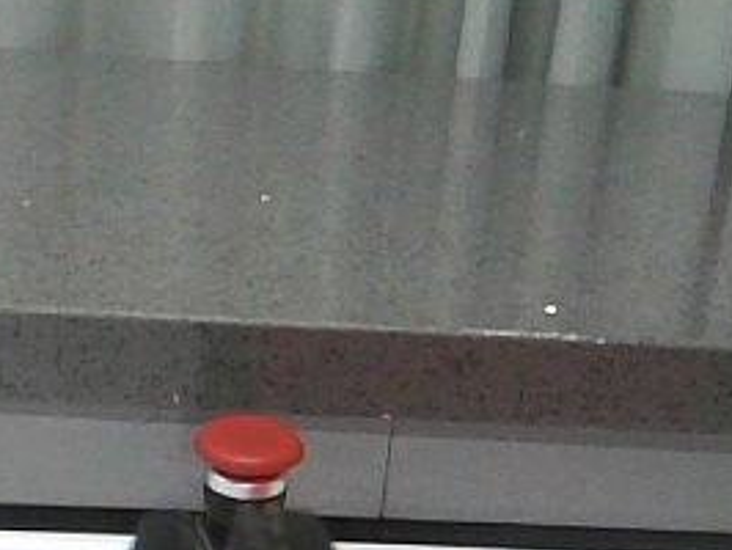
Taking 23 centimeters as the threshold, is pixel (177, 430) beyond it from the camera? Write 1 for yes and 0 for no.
1
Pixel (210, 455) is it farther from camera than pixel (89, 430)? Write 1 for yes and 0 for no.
0
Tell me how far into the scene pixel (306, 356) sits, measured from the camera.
Approx. 53.0 centimeters
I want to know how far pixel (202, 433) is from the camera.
Approx. 46.4 centimeters
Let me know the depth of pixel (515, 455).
Approx. 56.7 centimeters
